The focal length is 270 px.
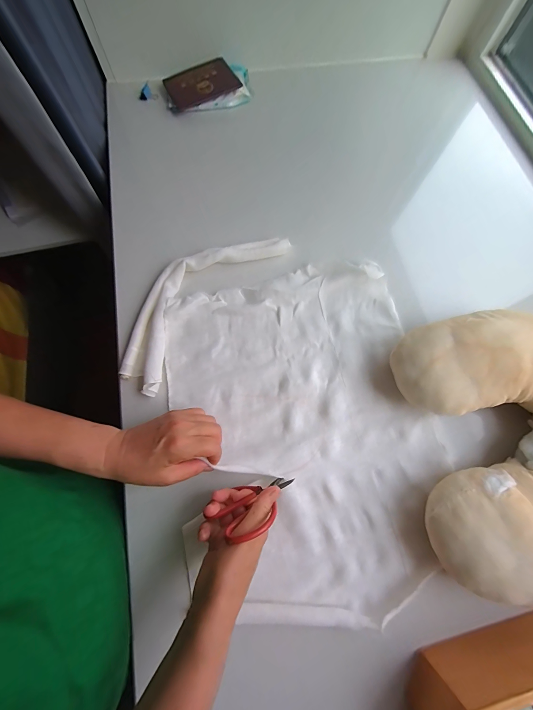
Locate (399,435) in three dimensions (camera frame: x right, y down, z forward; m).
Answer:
(0.196, 0.118, 0.398)

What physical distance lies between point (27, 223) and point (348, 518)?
1.053 meters

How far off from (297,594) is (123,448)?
11.00 inches

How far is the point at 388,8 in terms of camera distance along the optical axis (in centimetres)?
57.5

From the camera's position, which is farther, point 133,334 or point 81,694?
point 133,334

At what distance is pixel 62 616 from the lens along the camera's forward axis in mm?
235

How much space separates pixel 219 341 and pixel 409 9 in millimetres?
836

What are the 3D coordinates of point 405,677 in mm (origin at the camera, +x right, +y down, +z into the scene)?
(166, 387, 324)

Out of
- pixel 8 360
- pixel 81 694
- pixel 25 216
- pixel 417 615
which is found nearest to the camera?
pixel 81 694

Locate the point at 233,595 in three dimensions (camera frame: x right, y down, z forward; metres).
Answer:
(-0.031, 0.225, 0.253)

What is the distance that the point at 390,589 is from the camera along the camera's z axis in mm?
340

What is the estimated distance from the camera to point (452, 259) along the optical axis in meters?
0.974

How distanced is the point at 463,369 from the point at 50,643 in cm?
50.2

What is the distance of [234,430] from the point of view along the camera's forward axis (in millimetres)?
393

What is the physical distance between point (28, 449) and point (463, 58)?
1.200 m

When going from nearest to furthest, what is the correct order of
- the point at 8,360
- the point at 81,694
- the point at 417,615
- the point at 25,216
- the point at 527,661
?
the point at 81,694
the point at 527,661
the point at 417,615
the point at 25,216
the point at 8,360

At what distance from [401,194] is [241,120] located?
0.730 m

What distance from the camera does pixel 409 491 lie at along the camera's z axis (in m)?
0.376

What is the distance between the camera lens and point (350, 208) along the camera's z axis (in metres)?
1.064

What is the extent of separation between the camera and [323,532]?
0.360m

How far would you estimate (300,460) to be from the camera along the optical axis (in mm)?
372

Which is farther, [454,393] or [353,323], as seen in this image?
[353,323]

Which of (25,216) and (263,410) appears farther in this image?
(25,216)
